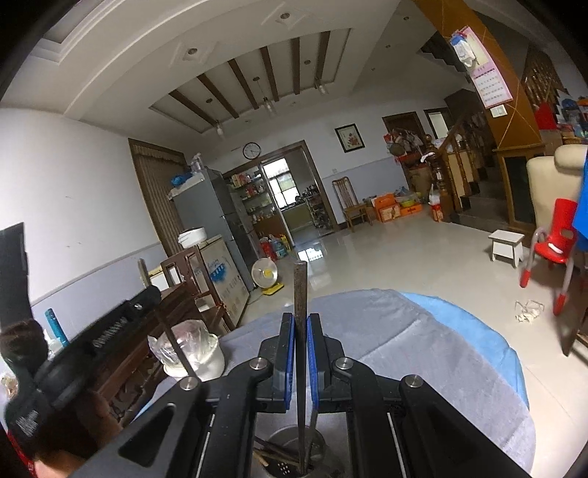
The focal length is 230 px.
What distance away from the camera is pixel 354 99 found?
3681 mm

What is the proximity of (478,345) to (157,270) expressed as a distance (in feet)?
6.388

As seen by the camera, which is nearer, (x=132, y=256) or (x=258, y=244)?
(x=132, y=256)

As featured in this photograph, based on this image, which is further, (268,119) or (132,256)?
(268,119)

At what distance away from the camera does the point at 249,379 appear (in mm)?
76

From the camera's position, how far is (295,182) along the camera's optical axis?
14.780 ft

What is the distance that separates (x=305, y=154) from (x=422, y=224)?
254.7 centimetres

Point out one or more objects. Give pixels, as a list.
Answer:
- grey holder (294, 456)

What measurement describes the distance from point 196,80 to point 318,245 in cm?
324.9

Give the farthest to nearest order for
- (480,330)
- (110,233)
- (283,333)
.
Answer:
(110,233)
(480,330)
(283,333)

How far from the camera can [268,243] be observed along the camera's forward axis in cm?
414.1

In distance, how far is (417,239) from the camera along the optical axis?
2456 millimetres

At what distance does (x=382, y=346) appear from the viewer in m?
0.420

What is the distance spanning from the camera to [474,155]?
2134 millimetres

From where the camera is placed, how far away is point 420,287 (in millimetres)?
1552

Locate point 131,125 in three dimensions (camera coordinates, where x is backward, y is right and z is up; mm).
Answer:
(-1812, -1984, 1607)

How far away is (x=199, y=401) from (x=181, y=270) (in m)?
1.698

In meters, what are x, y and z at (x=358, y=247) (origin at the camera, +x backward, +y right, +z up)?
(-3.101, 0.869, 0.173)
